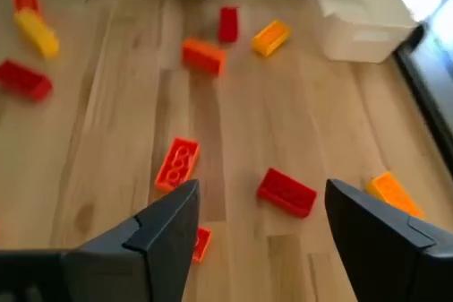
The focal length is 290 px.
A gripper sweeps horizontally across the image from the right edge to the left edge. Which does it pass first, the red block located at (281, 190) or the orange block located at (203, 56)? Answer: the red block
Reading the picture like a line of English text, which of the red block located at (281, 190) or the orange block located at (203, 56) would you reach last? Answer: the red block
